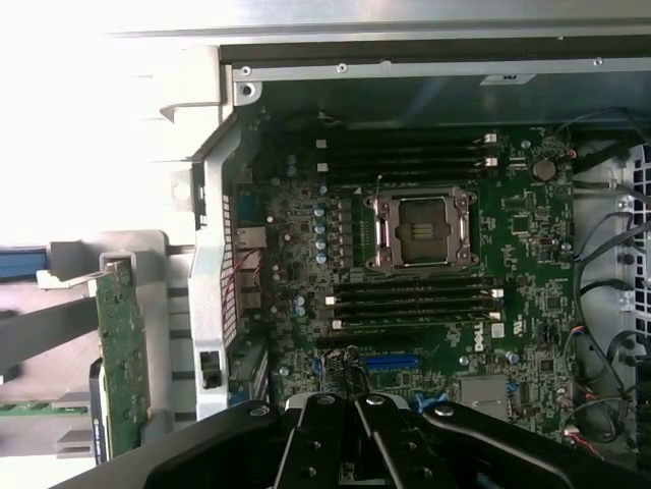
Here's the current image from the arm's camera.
**At what distance from the camera does point x=77, y=354 appear in centimeters? Format: JSON**
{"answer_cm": 37.0}

**Give me the range from the camera to point x=333, y=428. [centimeters] Format: JSON**
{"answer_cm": 9.2}

**How far is point x=356, y=55 located from point x=296, y=317 in centimeters? Format: JSON**
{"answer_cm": 22.7}

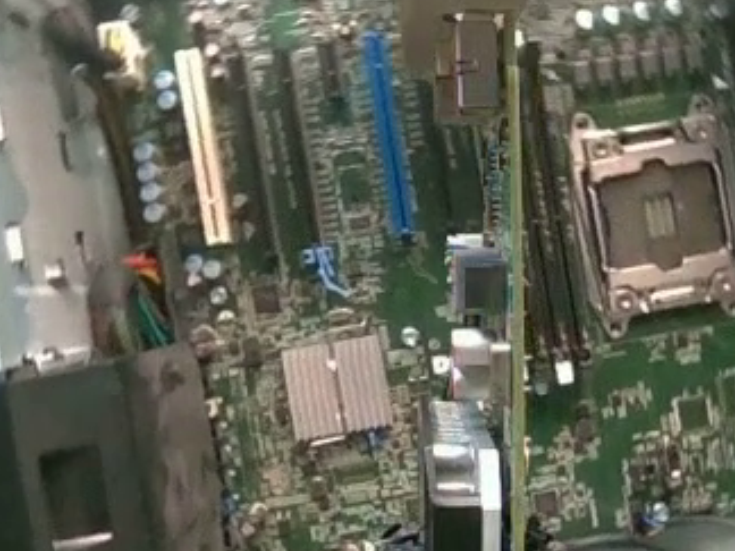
**At what distance from the camera does point x=30, y=497 appear in centimeters? Format: JSON**
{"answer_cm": 26.4}

**Give me the range from the camera to point x=686, y=212. [centimeters] Format: JSON**
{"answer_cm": 39.8}

**How far is point x=30, y=497 located from point x=534, y=155 in centimeters? Format: JSON**
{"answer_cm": 25.1}

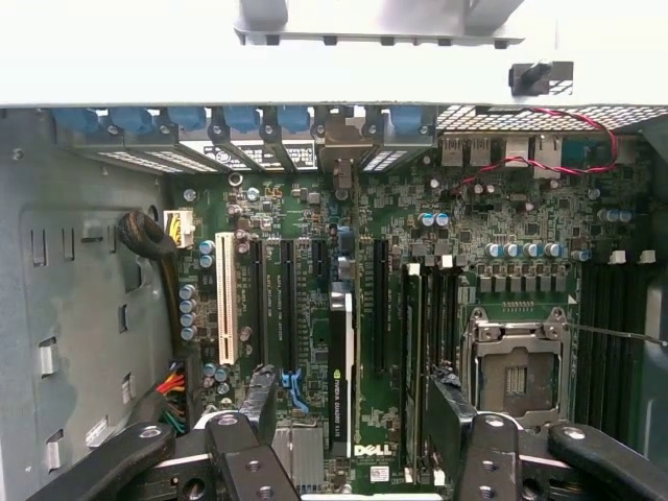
**At what distance from the camera does point x=408, y=405 appear in centimeters? Format: JSON**
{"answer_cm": 27.3}

**Give me the range from the camera to point x=395, y=310. [centimeters] Format: JSON**
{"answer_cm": 27.9}

**How far is point x=182, y=135 located from point x=395, y=310 in centimeters? Format: JSON**
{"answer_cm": 17.7}

